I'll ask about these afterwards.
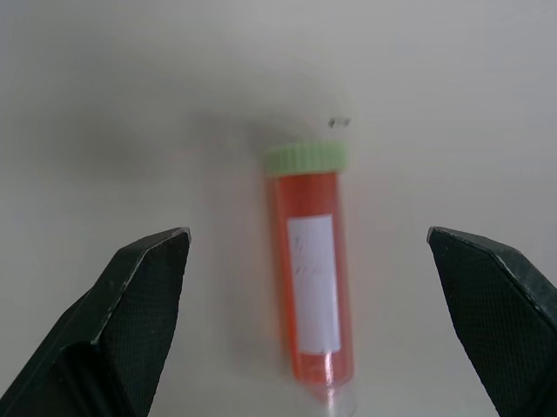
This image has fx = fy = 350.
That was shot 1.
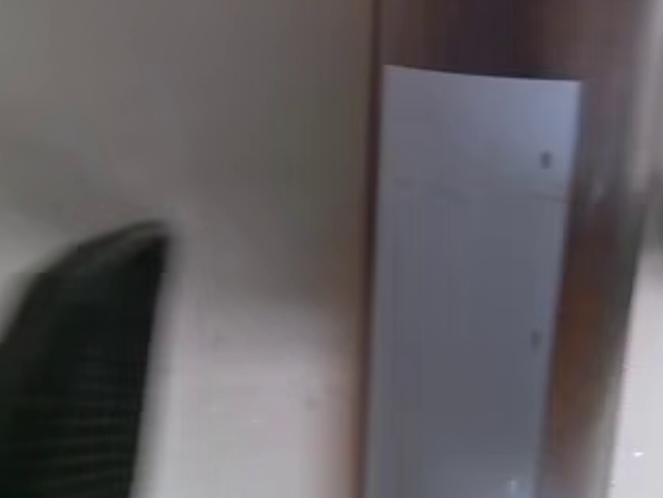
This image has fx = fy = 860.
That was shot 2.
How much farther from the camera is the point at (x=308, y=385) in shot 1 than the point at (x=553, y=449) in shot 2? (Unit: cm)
6.1 cm
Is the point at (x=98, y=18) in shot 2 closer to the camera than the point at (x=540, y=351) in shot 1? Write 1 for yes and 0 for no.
0
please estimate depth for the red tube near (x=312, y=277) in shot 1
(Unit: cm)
~14.1 cm
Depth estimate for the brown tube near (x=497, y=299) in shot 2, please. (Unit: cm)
~8.3 cm
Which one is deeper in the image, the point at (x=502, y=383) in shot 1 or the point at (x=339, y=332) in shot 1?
the point at (x=339, y=332) in shot 1
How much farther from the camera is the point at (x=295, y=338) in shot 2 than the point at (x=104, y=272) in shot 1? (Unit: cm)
4.1 cm
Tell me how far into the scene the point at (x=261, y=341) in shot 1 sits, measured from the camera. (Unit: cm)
~16.0 cm
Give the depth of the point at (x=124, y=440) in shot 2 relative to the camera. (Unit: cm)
~8.8 cm
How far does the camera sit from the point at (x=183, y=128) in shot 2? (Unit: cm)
~9.8 cm
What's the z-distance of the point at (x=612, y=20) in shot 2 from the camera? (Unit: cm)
~7.6 cm
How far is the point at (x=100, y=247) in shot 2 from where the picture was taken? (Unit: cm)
~8.6 cm
